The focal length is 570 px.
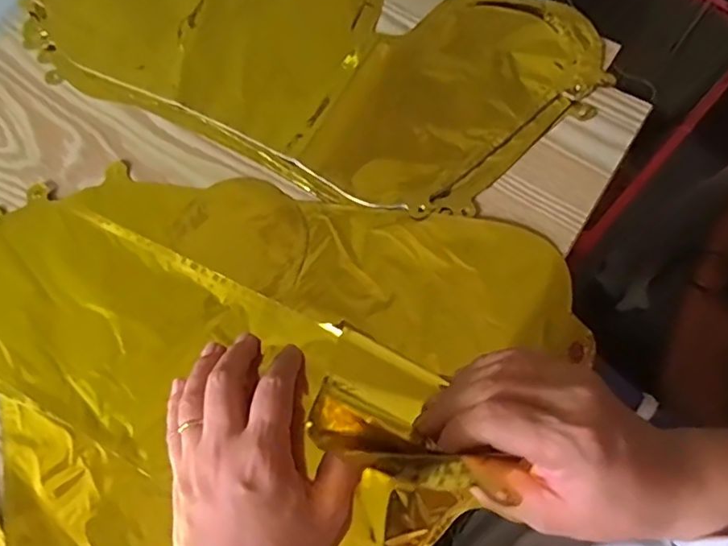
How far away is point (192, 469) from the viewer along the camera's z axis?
11.80 inches

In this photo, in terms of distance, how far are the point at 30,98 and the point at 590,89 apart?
433 millimetres

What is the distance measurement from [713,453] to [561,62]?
0.294m

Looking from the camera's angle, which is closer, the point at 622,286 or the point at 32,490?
the point at 32,490

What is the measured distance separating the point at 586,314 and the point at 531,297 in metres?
0.857

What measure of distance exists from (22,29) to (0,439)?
13.44 inches

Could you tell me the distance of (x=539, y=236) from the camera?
37.9 cm

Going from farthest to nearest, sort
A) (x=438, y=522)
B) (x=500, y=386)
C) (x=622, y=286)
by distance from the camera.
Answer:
(x=622, y=286) > (x=438, y=522) > (x=500, y=386)

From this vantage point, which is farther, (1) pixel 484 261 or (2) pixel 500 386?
(1) pixel 484 261

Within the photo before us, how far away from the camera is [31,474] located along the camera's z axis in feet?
1.110

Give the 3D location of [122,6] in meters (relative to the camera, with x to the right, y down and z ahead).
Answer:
(-0.200, -0.221, 0.475)

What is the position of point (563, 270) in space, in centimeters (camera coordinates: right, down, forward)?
(13.2, -0.1, 37.3)

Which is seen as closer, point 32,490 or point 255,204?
point 32,490

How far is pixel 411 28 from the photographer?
1.497 feet

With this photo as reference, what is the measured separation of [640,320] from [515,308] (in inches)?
36.16

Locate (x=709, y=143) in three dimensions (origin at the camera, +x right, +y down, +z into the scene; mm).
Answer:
(934, -349, 1525)

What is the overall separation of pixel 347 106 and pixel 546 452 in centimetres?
28.4

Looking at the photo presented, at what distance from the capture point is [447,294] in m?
0.368

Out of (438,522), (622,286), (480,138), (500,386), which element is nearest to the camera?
(500,386)

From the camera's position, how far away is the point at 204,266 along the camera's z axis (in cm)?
38.4

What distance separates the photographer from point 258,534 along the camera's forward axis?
0.275 m

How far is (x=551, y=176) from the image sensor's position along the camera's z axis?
15.71 inches

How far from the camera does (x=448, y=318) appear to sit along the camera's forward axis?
0.363 meters
